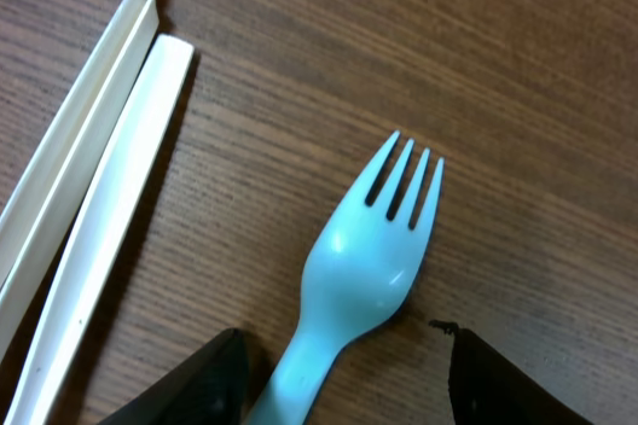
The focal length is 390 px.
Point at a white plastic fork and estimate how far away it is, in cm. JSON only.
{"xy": [367, 251], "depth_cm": 10.1}
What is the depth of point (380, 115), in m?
0.106
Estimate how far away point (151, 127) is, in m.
0.096
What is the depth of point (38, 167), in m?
0.092
